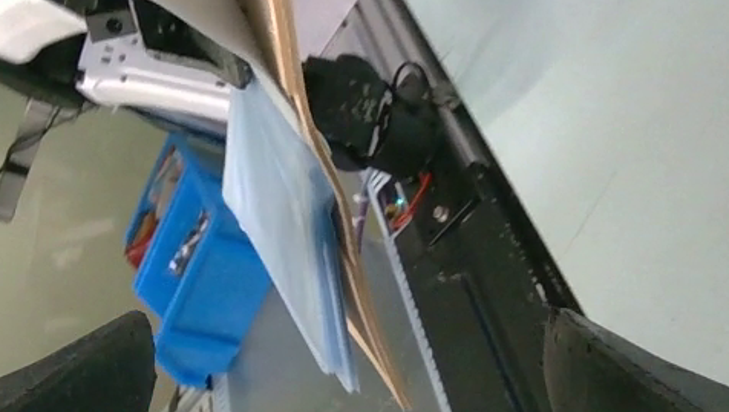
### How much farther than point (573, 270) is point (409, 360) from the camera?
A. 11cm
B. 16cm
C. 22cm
A

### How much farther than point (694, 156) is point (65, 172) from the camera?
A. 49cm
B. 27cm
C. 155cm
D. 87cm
D

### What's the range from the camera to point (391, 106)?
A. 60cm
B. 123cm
A

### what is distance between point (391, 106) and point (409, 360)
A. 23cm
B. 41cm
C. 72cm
A

